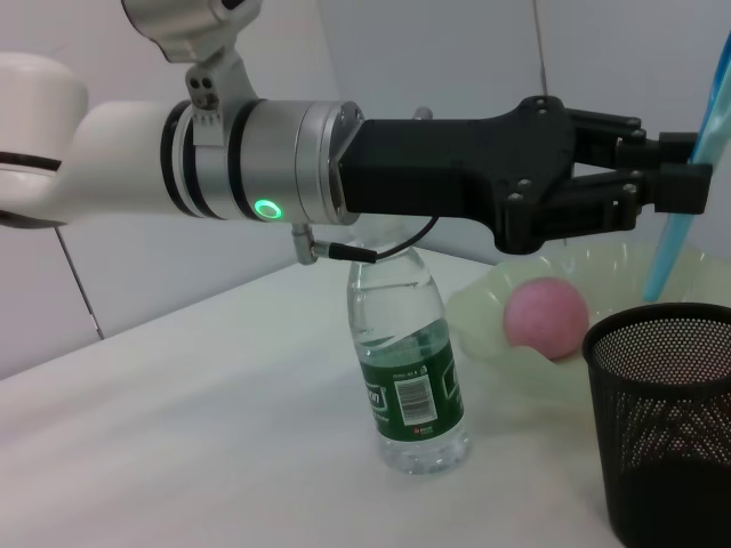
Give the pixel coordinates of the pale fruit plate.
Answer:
(503, 348)

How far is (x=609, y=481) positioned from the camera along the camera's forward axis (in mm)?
348

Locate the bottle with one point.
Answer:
[406, 370]

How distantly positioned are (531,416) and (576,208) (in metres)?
0.229

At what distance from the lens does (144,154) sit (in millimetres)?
352

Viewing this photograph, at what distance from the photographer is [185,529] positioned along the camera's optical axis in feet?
1.476

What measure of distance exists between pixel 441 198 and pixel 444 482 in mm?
201

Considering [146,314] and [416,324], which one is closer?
[416,324]

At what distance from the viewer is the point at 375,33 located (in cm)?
81.2

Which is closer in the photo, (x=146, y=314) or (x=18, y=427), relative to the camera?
(x=18, y=427)

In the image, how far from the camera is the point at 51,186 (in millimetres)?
384

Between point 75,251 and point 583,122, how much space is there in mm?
649

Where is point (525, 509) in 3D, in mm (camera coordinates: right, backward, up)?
(87, -395, -133)

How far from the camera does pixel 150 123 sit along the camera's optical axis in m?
0.356

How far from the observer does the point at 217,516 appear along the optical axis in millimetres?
454

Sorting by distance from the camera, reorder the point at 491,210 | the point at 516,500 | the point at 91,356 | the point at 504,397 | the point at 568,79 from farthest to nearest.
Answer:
the point at 91,356, the point at 568,79, the point at 504,397, the point at 516,500, the point at 491,210

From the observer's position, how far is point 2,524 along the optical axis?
0.503m

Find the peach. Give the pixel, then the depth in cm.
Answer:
[547,319], 51.5 cm

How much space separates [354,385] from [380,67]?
42.2 centimetres

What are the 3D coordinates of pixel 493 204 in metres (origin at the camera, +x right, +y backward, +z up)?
(0.052, -0.297, 0.030)
